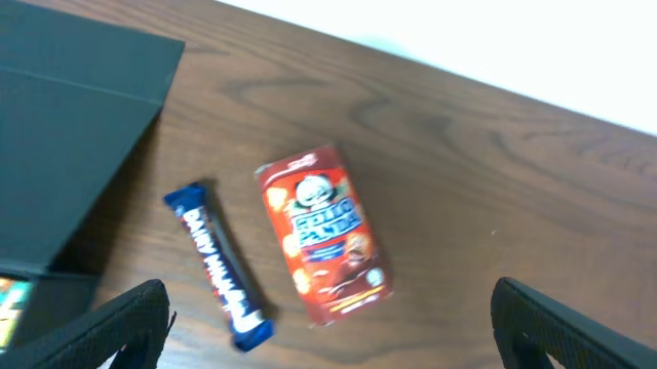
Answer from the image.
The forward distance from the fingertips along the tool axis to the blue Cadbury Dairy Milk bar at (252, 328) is 0.121m.
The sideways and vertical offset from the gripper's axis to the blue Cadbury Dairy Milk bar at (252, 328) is 0.060m left and 0.145m down.
